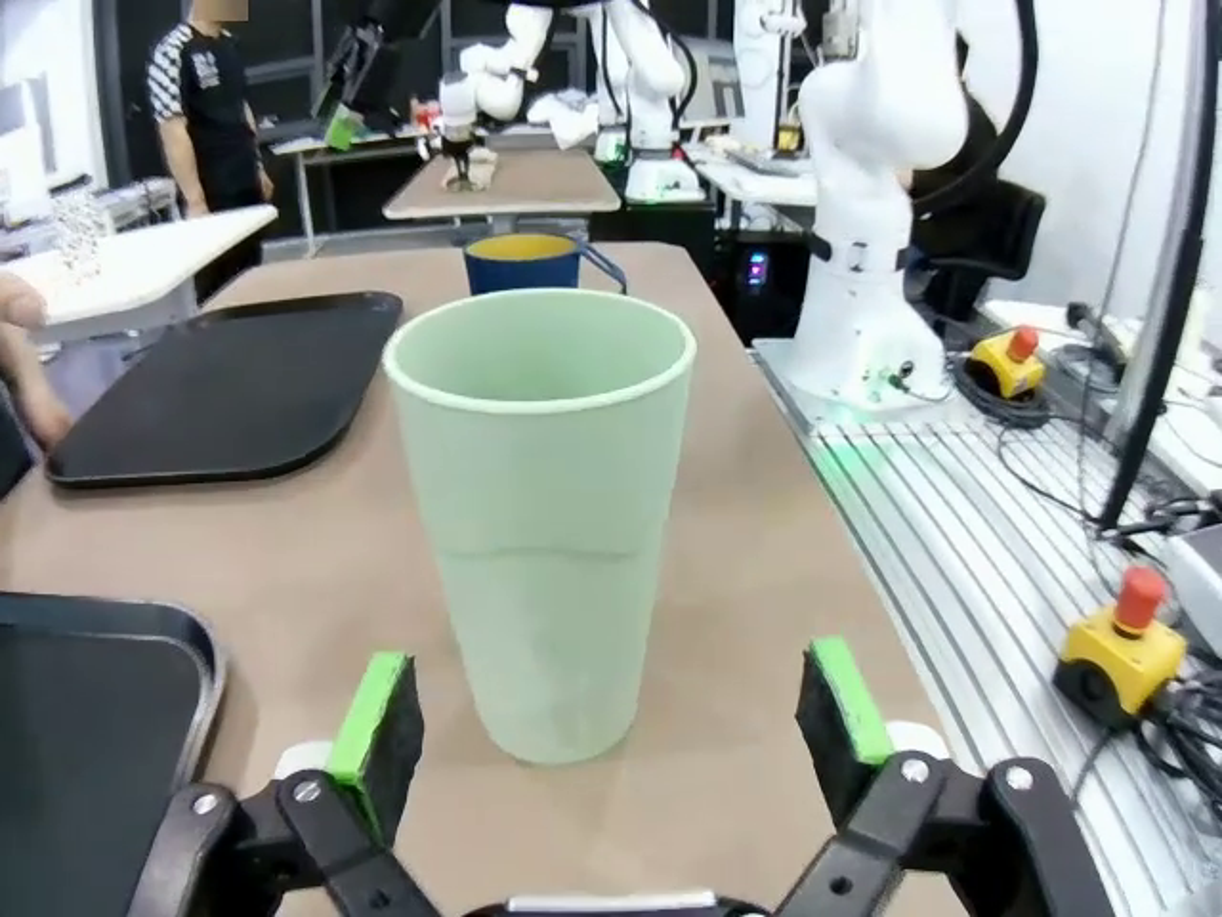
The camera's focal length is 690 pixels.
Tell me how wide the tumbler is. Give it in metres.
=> about 0.072 metres
